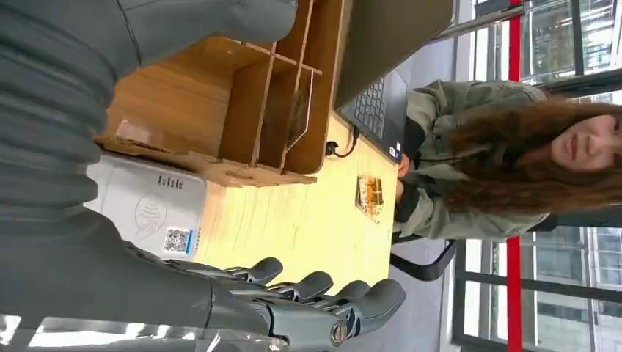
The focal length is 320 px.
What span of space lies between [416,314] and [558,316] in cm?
124.2

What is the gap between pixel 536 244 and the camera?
2935 millimetres

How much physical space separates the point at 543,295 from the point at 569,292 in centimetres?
19.0

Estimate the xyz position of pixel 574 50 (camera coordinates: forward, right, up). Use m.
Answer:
(3.057, 2.560, 1.240)

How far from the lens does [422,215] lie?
842mm

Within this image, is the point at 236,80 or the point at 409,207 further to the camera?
the point at 409,207

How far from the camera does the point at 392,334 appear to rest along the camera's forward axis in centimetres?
218.9

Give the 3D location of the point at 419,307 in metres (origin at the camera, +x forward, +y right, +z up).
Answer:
(2.573, 0.876, -1.056)

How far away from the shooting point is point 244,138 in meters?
0.270

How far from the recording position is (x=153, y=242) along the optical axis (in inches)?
10.54

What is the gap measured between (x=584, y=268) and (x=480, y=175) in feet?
9.010

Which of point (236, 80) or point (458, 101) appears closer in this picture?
point (236, 80)

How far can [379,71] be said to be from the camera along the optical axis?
1.364 ft

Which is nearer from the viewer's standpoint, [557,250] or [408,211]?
[408,211]

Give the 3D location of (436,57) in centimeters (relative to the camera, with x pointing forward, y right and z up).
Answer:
(328.4, 130.2, 125.7)

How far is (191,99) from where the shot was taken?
0.931 ft

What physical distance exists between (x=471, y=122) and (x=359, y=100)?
16.16 inches

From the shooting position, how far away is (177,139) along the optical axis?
0.276 metres

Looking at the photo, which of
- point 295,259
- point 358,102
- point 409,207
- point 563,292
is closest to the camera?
point 295,259

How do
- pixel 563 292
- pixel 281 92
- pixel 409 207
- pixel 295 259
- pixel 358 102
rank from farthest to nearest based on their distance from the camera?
pixel 563 292, pixel 409 207, pixel 358 102, pixel 295 259, pixel 281 92

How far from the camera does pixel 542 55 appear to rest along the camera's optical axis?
3.246 meters

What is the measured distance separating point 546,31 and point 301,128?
419.3cm

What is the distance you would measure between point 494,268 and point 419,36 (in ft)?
11.653
